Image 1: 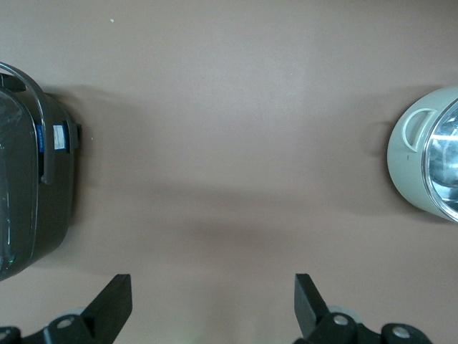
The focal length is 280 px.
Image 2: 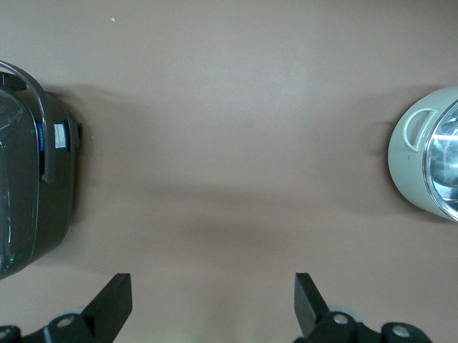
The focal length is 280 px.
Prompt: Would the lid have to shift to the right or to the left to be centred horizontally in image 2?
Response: right

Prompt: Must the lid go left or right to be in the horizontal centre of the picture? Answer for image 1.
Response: right

